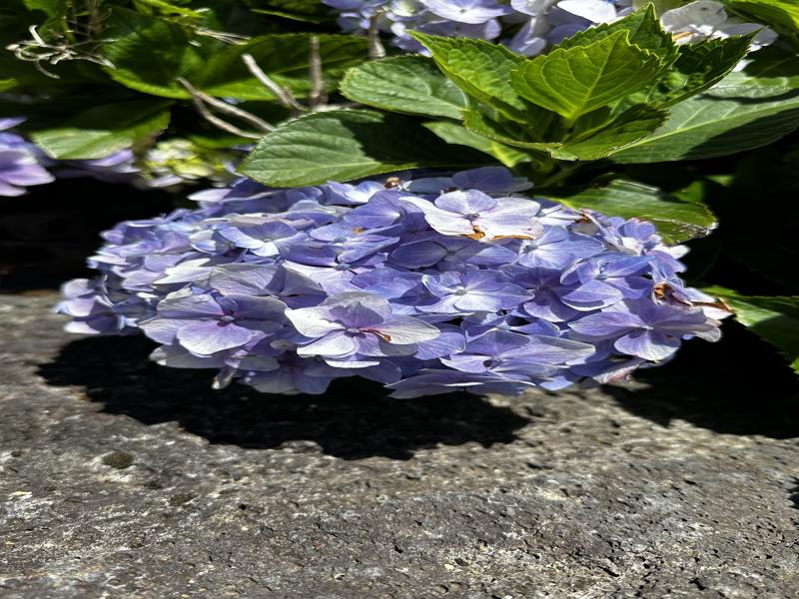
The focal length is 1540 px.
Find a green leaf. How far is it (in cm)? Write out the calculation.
Location: (219, 61)
Endpoints: (105, 53), (359, 63)
Span in pixels = sqrt((359 - 105)^2 + (63 - 53)^2) = 254 px
Actual span ≈ 8.2 cm
Depth = focal length * actual span / span in pixels = 1540 * 8.2 / 254 = 49.7 cm
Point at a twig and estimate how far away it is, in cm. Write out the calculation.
Location: (227, 107)
Endpoints: (177, 80), (274, 130)
Span in pixels = sqrt((274 - 177)^2 + (130 - 80)^2) = 109 px
Actual span ≈ 3.3 cm
Depth = focal length * actual span / span in pixels = 1540 * 3.3 / 109 = 46.6 cm
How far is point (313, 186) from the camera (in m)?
0.430
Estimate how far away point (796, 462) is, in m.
0.397
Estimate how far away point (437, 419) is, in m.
0.415
